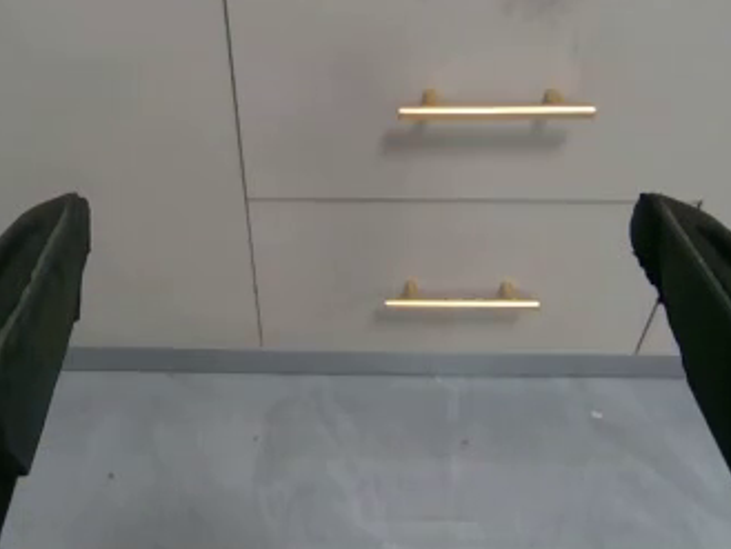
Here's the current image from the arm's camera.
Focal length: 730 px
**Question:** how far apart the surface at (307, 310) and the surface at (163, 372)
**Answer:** 19.6 centimeters

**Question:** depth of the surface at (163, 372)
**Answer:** 85.8 centimeters

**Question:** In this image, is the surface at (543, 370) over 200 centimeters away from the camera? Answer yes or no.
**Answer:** No

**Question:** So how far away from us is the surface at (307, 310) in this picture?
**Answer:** 81.6 centimeters

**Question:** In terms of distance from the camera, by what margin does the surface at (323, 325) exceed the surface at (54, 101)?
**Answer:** 23.9 centimeters

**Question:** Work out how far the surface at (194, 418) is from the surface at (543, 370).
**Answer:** 41.3 centimeters

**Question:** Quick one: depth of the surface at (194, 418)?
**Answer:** 81.6 centimeters

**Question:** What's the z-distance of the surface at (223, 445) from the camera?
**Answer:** 79.7 centimeters

